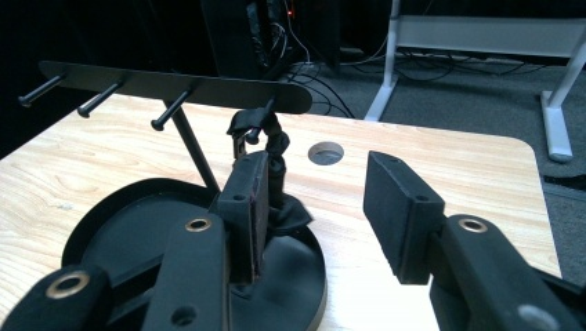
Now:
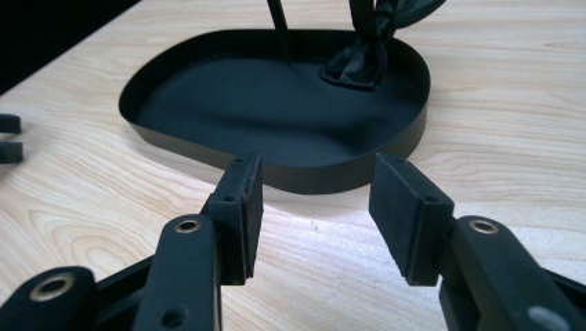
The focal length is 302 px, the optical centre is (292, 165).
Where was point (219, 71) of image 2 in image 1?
[162, 213]
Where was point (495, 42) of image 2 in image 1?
hidden
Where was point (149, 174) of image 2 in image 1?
out of view
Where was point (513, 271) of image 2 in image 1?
on the gripper
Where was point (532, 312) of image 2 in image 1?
on the gripper
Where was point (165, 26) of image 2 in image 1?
[114, 140]
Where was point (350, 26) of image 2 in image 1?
hidden
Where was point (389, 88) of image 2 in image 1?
[302, 259]
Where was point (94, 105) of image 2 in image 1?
[35, 238]
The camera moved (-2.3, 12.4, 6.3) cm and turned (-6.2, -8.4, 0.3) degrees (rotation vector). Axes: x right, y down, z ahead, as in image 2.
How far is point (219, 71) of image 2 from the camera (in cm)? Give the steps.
In image 1: (162, 213)
Lens distortion: small
Without the rotation = (162, 213) rotated by (6.2, 8.4, -0.3) degrees = (213, 179)
Parallax in y = 179 - 71 = 108 px
Pixels from centre = 179 - 165 = 14 px
Depth = (focal length · move down - pixels from centre · move ahead) / parallax = (302 · 12.4 - 14 · 6.3) / 108 = (3744.8 - 88.2) / 108 = 3656.6 / 108 = 33.9 cm
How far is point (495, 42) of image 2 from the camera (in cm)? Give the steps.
In image 1: hidden, so can't triangulate
Depth by eye ≈ 25.4 cm
